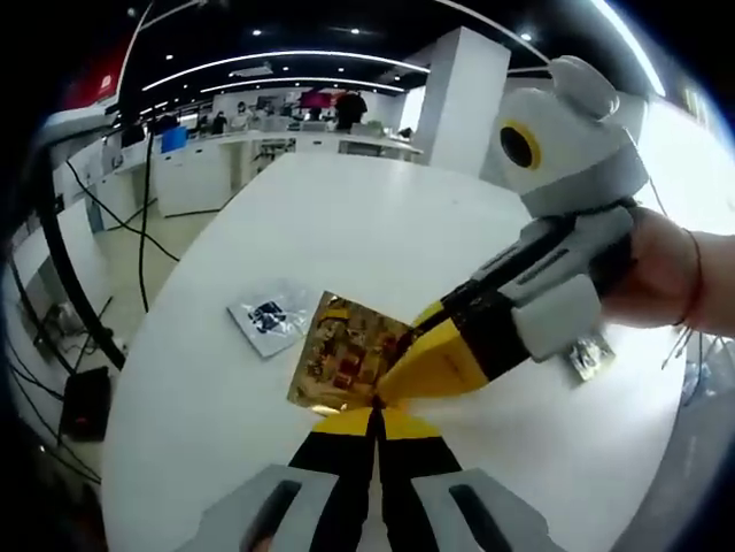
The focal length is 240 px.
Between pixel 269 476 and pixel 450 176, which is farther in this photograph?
pixel 450 176

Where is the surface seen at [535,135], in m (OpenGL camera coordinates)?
(0.069, 0.071, -0.071)

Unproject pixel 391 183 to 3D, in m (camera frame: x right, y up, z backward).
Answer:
(0.031, 0.268, -0.522)

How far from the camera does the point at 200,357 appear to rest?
124 millimetres

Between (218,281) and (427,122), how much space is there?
2.930 m

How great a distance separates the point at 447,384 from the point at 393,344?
3.4cm

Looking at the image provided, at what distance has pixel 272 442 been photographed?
0.325 feet

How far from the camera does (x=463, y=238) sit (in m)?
0.332

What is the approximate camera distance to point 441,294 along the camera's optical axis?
0.216 metres

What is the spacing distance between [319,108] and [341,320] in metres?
4.543

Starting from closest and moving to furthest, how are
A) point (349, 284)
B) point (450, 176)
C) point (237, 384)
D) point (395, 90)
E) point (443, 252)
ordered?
point (237, 384), point (349, 284), point (443, 252), point (450, 176), point (395, 90)

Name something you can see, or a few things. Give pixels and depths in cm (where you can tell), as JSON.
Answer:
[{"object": "white desk", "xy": [379, 230], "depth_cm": 30.0}, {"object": "clear packet", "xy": [267, 319]}, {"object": "gold sachet", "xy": [341, 354], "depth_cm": 11.0}]

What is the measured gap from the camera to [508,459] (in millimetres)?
105

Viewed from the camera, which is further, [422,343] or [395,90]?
[395,90]

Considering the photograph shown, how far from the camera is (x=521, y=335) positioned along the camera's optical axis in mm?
73

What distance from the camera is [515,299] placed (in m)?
0.076

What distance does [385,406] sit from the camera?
116mm

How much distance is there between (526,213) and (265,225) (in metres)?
0.760
